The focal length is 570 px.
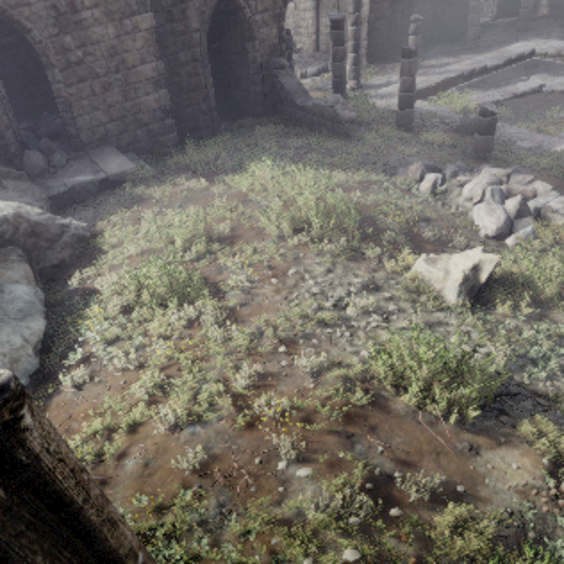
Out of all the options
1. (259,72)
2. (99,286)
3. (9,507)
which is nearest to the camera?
(9,507)

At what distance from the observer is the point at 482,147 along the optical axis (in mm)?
18441

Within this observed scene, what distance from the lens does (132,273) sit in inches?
400

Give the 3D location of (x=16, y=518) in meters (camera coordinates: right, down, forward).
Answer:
(-1.05, 0.93, 2.04)

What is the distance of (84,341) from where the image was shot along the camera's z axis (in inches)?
361

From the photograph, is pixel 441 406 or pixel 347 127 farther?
pixel 347 127

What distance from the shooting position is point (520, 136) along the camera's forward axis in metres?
20.8

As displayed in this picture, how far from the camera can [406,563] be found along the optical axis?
17.1 feet

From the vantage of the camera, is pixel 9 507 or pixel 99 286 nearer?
pixel 9 507

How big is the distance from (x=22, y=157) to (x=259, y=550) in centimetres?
1535

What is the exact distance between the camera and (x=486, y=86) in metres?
27.2

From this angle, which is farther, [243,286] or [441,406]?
[243,286]

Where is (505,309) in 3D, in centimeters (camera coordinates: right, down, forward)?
(362, 54, 999)

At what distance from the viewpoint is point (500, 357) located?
28.3ft

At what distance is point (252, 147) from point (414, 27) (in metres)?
14.8

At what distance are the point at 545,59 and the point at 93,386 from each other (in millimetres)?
27334

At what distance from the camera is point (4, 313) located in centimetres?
938

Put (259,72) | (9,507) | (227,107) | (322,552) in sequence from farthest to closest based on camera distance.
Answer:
(227,107) → (259,72) → (322,552) → (9,507)

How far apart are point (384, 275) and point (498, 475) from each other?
4.85 meters

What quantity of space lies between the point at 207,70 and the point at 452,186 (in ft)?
30.9

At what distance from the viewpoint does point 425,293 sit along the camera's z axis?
10.5 metres

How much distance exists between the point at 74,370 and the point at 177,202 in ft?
23.0

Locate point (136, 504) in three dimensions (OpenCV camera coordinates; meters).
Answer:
(-1.54, 2.35, 5.62)
